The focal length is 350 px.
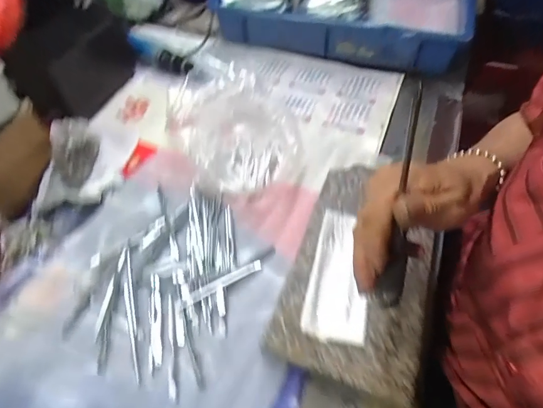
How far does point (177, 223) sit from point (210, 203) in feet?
0.15

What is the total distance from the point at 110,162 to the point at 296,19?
1.237 feet

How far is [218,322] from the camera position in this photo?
14.36 inches

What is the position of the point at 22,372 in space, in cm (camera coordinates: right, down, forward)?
(-24.8, 16.7, 35.2)

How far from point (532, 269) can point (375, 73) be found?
42.9 centimetres

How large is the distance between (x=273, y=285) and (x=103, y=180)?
28.2 cm

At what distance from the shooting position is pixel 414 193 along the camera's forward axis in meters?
0.23

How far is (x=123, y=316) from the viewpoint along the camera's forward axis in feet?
1.23

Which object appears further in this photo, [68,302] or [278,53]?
[278,53]

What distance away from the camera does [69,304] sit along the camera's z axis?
38.4 centimetres

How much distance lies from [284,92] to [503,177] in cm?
35.9

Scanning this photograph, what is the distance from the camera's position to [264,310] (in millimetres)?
374

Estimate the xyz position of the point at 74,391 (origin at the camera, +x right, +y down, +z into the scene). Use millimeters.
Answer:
(-189, 180, 340)

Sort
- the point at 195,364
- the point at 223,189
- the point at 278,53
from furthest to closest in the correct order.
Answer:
the point at 278,53 > the point at 223,189 > the point at 195,364

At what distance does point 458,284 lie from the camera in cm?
39.9

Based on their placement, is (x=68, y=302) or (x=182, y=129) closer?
(x=68, y=302)

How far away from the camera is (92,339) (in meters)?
0.36

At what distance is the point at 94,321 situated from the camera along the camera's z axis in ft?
1.23

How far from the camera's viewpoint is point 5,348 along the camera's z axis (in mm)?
365

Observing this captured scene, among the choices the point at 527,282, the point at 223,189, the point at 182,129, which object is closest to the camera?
the point at 527,282

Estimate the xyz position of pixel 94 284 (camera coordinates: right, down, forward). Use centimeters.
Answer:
(-19.7, 8.9, 39.3)

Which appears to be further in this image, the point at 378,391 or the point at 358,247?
the point at 378,391

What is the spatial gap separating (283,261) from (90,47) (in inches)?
21.43
